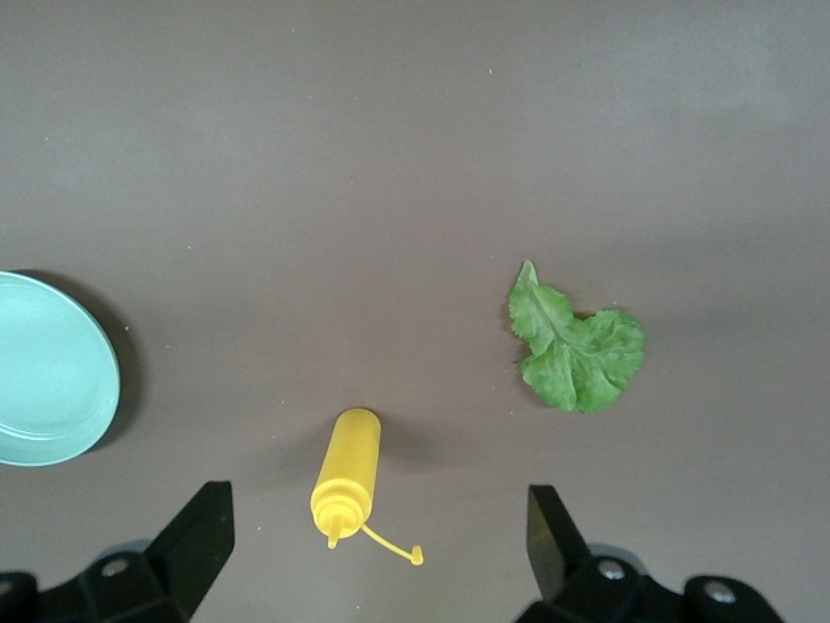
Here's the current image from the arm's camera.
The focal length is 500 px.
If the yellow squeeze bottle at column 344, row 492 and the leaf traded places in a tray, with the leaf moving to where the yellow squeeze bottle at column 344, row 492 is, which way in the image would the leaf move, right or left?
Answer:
left
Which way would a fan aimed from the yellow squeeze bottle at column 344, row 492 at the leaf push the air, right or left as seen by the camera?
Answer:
right
